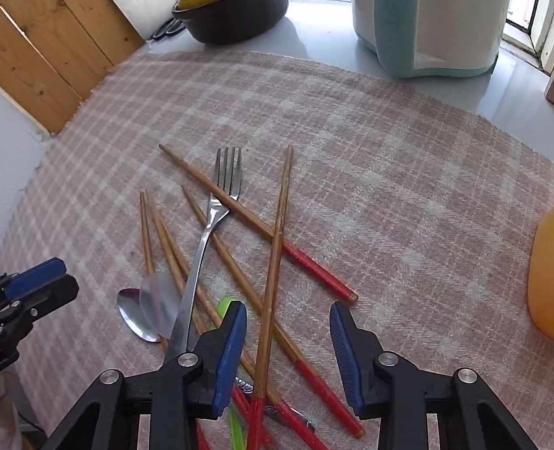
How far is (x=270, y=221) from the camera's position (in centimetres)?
18.5

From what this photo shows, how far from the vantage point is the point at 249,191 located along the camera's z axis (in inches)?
7.80

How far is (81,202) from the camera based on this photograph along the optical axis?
0.849ft

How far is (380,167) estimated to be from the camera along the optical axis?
0.18 metres

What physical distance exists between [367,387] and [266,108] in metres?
0.23

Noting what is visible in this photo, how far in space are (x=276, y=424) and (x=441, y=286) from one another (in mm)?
131

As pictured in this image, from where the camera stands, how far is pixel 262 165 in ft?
0.67

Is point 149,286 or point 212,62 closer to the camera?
point 149,286

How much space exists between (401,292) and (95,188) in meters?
0.32

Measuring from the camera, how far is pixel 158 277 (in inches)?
7.07

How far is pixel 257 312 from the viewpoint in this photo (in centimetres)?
16.2

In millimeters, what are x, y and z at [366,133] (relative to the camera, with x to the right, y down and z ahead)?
(69, -72, 193)

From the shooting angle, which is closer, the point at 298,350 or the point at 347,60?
the point at 298,350

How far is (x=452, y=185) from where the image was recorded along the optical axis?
0.16m

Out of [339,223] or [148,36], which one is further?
[148,36]

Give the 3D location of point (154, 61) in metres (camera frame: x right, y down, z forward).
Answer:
(-0.202, -0.269, 0.351)

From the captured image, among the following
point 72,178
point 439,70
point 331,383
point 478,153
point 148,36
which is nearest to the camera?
point 331,383

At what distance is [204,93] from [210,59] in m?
0.08

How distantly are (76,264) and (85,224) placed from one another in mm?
45

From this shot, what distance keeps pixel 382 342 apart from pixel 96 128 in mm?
431

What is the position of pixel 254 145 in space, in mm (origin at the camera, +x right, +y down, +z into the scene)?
(-19, -65, 214)

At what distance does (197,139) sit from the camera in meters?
0.24

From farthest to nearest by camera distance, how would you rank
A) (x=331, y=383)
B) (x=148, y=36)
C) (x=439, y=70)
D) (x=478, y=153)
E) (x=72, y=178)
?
(x=148, y=36)
(x=72, y=178)
(x=439, y=70)
(x=478, y=153)
(x=331, y=383)
